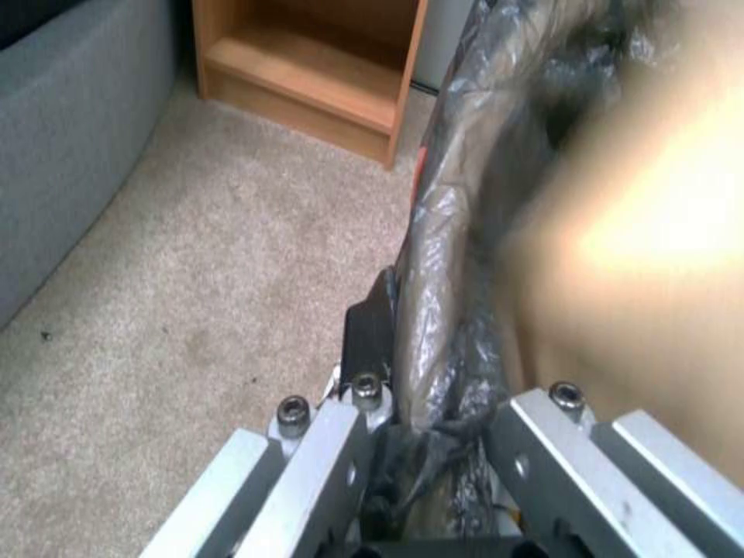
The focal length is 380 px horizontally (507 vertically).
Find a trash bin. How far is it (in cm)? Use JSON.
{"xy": [442, 256], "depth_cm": 11.3}
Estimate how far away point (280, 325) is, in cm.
50.2
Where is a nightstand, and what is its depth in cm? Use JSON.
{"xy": [311, 85], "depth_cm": 71.8}
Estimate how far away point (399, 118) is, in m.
0.683
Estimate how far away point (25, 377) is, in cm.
40.0
